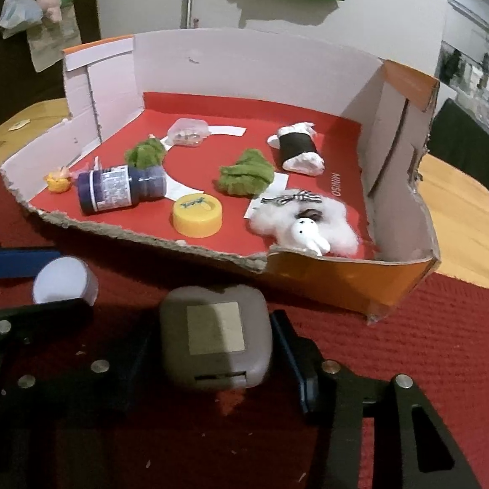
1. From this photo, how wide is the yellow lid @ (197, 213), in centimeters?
2.7 cm.
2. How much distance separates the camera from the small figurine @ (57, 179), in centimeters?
17.3 cm.
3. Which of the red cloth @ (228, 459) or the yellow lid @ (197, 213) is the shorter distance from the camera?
The red cloth.
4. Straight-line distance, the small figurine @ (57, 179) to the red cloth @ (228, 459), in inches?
8.4 in.
